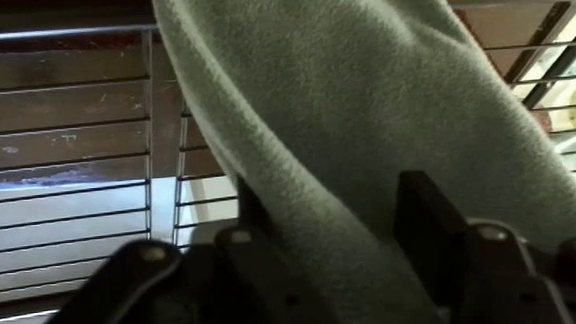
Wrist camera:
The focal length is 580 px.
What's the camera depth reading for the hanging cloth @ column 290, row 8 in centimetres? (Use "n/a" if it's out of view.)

17.1

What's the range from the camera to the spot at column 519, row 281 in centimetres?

10.7

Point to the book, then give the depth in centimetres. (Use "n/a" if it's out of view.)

n/a

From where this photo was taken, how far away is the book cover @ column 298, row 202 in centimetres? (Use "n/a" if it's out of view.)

n/a

